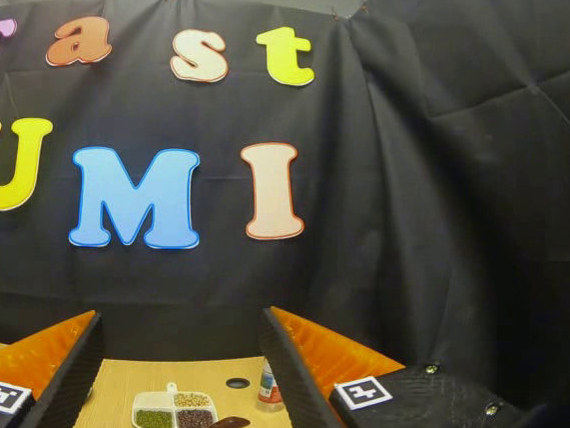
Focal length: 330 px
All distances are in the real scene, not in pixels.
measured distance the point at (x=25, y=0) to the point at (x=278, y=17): 288.9 centimetres.
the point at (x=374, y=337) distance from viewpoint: 84.1 centimetres.
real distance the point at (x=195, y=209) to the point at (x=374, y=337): 67.1 centimetres.
